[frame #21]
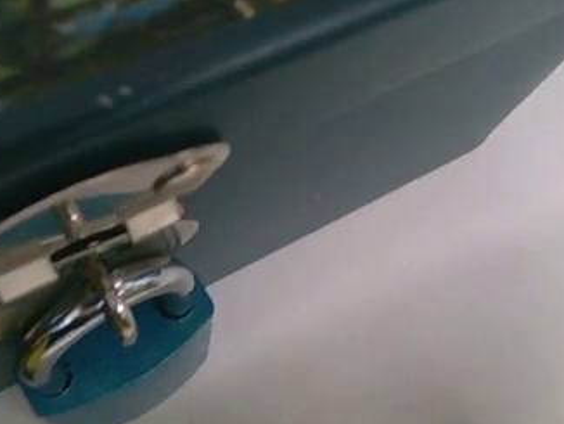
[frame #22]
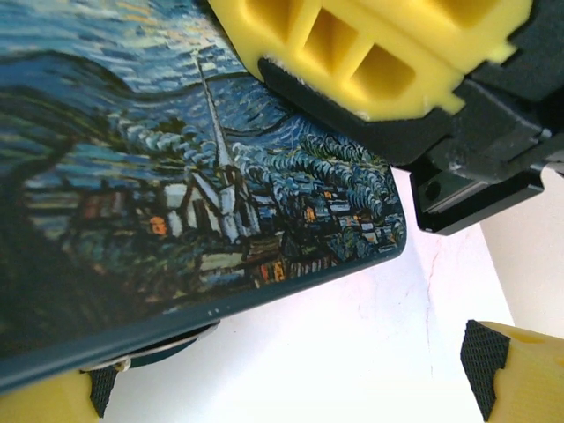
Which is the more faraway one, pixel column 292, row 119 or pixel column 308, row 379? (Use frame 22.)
Pixel column 308, row 379.
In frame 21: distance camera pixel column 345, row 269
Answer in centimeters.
11.9 cm.
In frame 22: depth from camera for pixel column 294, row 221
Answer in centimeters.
7.0 cm.
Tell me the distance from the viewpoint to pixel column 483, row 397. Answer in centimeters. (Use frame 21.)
11.5 cm.
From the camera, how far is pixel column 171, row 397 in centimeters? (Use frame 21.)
10.6 cm.
